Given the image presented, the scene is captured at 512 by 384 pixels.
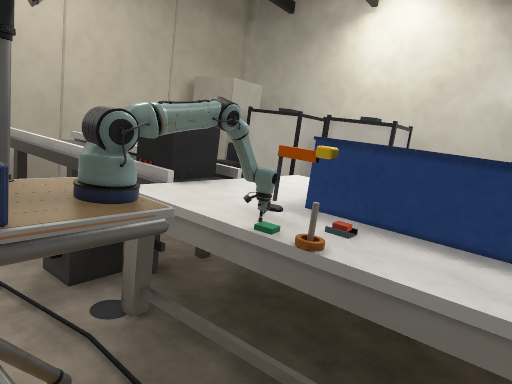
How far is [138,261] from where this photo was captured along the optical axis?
2101 millimetres

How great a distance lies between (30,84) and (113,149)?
447.5 centimetres

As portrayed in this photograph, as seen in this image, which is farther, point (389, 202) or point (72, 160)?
point (72, 160)

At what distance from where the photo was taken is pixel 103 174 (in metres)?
0.922

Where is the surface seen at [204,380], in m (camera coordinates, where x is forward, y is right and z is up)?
(1.712, -0.247, -0.904)

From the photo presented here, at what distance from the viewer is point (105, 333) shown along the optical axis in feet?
6.448

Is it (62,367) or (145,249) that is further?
(145,249)

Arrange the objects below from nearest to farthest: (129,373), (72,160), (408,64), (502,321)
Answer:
(502,321)
(129,373)
(72,160)
(408,64)

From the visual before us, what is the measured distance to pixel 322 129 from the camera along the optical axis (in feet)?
19.792

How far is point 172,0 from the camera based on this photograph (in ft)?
19.202

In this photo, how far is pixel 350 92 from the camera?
20.427 feet

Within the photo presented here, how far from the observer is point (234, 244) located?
162.1 centimetres

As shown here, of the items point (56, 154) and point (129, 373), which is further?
point (56, 154)

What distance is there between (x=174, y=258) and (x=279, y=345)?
138.8 cm

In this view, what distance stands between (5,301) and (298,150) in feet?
6.395

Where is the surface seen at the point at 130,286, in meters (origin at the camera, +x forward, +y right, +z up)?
(2.139, -0.751, -0.566)

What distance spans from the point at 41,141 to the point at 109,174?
3095mm

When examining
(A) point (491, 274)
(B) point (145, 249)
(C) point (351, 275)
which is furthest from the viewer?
(B) point (145, 249)

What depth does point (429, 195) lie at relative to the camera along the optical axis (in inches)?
68.65

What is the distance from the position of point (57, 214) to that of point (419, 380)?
1.993m

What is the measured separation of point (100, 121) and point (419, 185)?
1488 millimetres

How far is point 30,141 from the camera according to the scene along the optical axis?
11.855 ft

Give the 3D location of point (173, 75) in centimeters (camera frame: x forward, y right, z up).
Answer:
(618.6, -142.9, 201.7)
